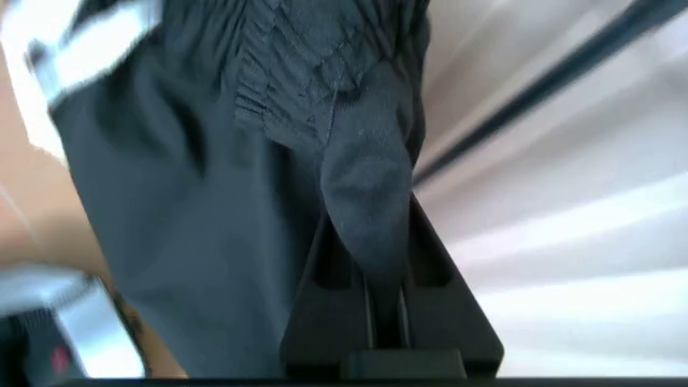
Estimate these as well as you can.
Need to know the nearer one: the spot at pixel (632, 96) or the spot at pixel (22, 218). -> spot at pixel (632, 96)
i need the depth for the spot at pixel (681, 340)
(Unit: centimeters) Leave out the unit. -> 59.3
Verify: the spot at pixel (482, 52) has smaller depth from the camera than the spot at pixel (464, 258). (yes/no) -> Yes
How far does the spot at pixel (667, 216) lie from the point of view of this shot (centimeters)? Leave out the unit. -> 49.1
